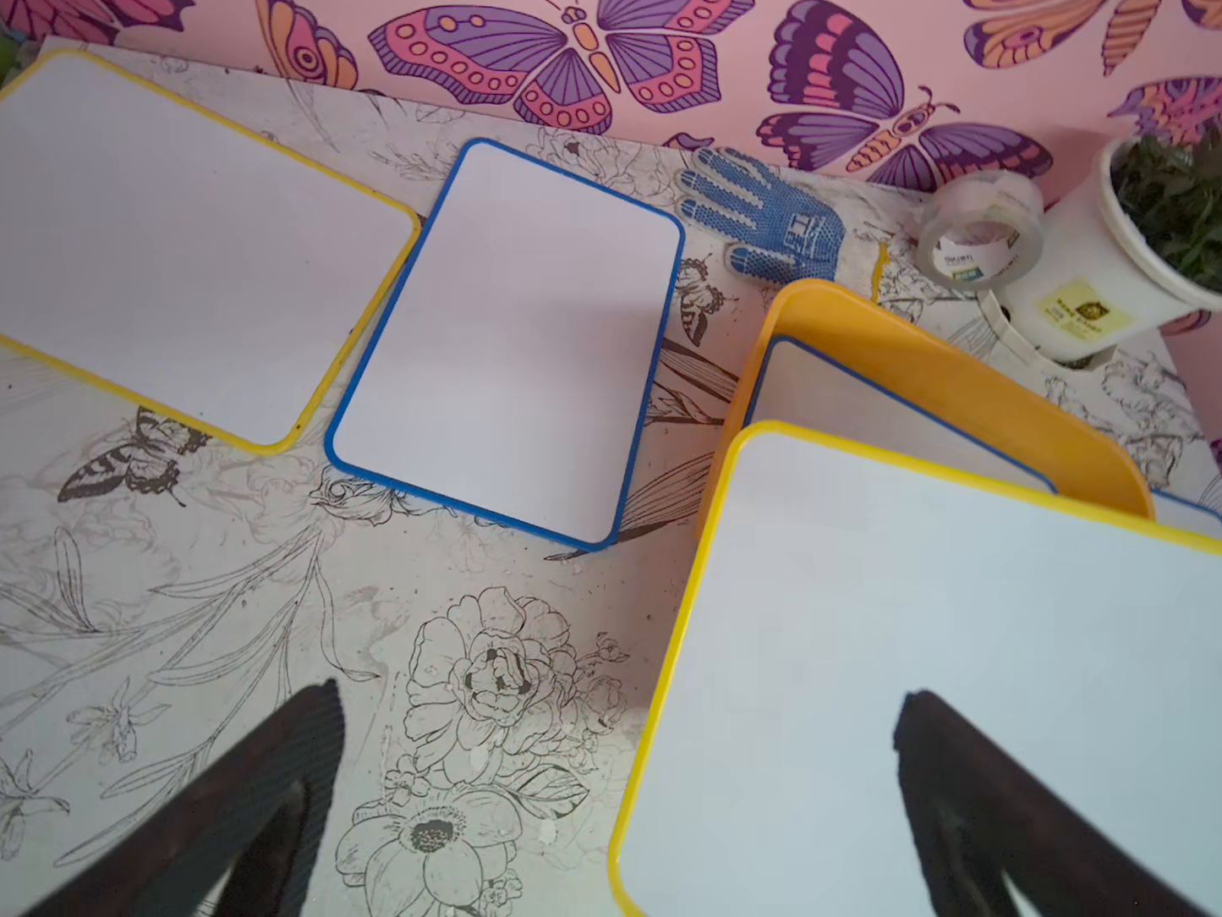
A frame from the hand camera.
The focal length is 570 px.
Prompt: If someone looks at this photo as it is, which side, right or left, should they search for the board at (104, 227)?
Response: left

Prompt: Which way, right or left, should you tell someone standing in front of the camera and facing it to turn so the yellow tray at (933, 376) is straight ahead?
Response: left

